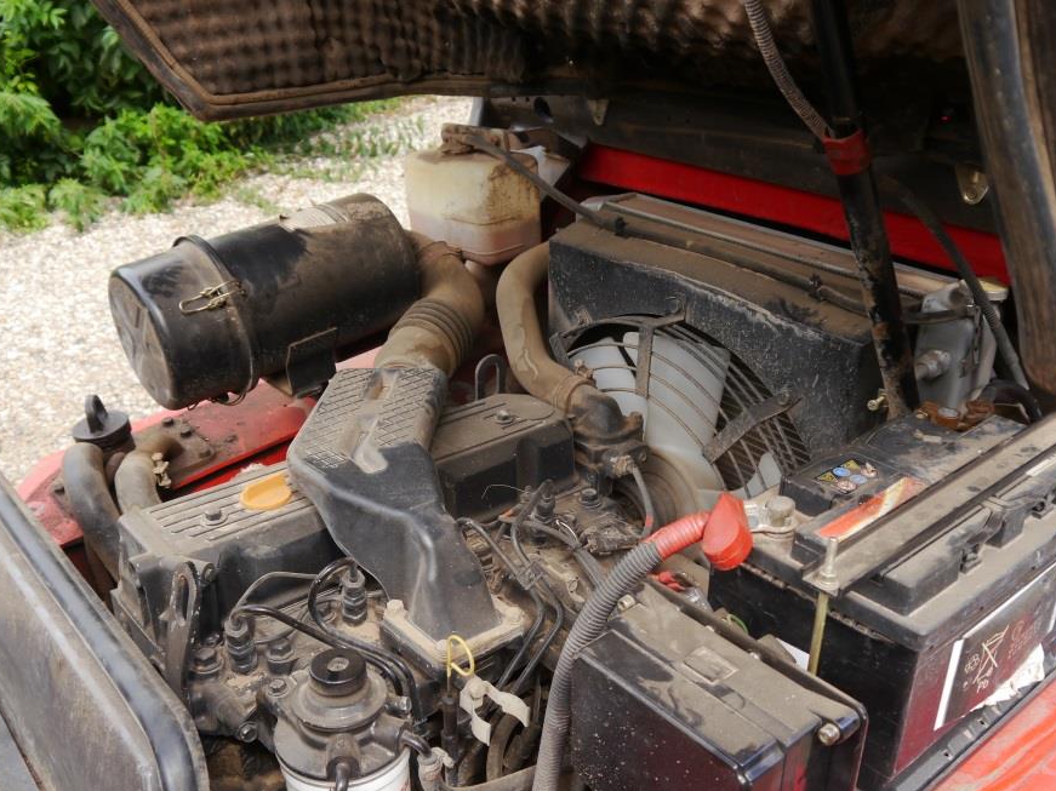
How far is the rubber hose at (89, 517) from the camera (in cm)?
110.3
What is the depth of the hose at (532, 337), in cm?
118.2
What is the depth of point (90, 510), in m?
1.065
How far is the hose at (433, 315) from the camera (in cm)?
125.9
